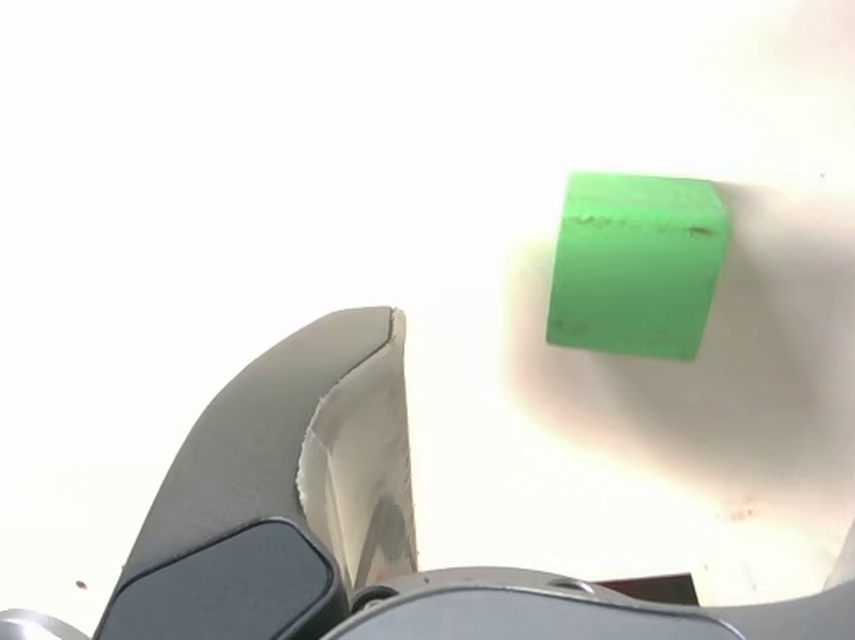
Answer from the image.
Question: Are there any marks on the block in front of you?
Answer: Yes, it has some small dark scuffs, mostly along its upper edge.

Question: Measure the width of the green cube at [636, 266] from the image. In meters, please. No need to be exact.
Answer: 0.04

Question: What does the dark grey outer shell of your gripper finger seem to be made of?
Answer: Probably hard plastic

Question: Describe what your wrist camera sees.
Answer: A green block sits on a very bright white surface, with a soft shadow around it. Part of a grey gripper reaches in from the lower left, and a dark reddish-black object peeks out from behind the gripper at the bottom edge.

